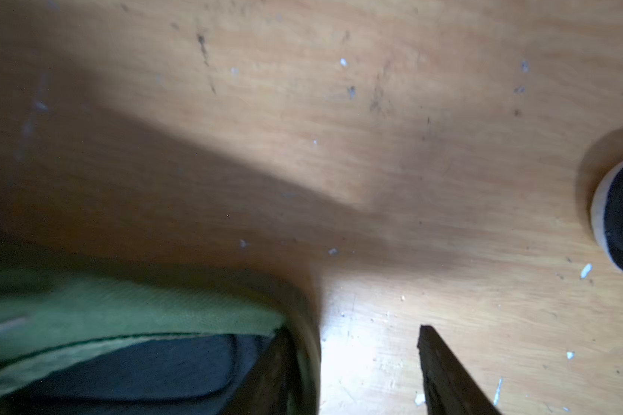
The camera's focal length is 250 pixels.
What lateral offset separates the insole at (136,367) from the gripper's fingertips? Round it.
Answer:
11 centimeters to the left
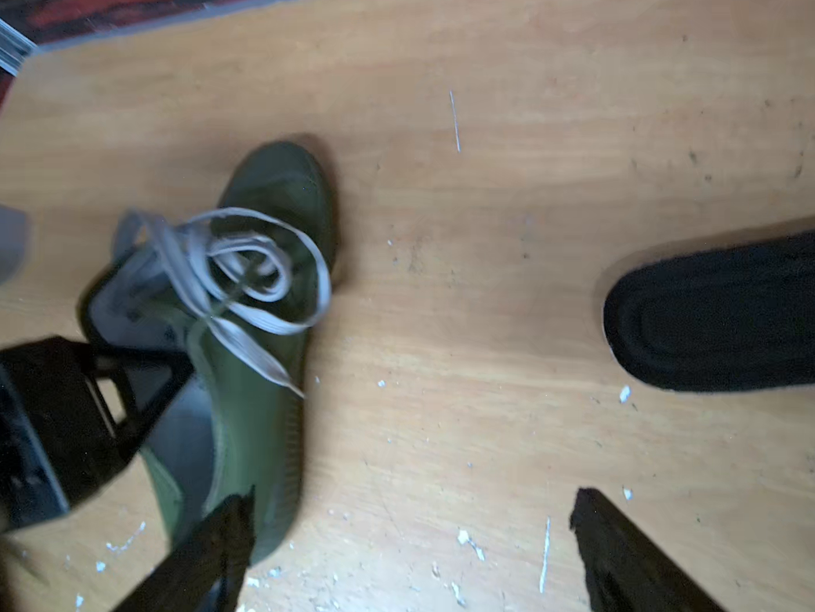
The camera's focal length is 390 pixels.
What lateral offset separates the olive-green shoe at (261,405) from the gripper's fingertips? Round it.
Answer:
8 centimeters to the left
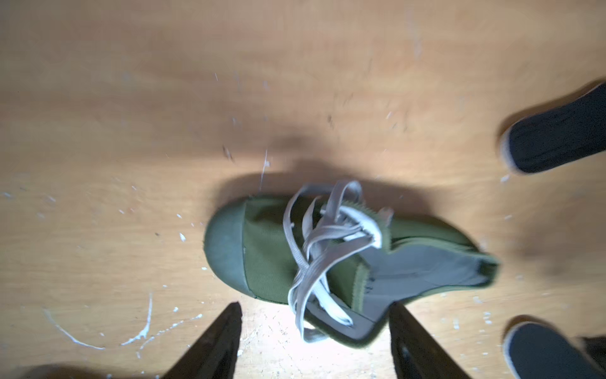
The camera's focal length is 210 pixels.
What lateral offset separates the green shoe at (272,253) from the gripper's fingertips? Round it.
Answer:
3 centimeters to the left
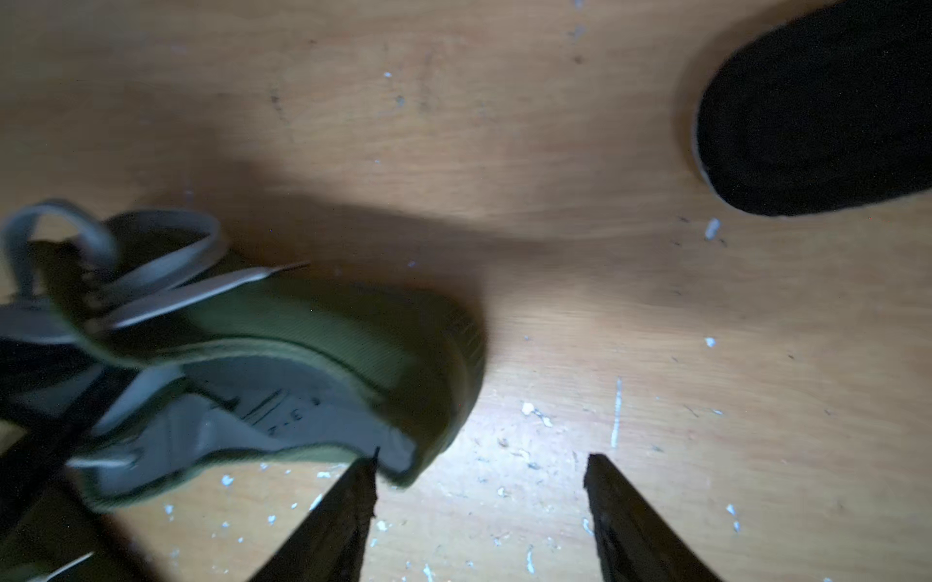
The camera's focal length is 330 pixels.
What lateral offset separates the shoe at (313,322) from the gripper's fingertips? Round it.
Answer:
6 centimeters to the left
